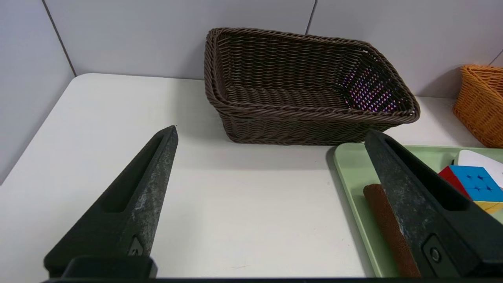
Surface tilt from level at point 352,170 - 3 deg
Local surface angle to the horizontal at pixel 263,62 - 84 deg
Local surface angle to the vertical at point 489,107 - 24 deg
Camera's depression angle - 47 deg
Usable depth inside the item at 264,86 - 9 cm
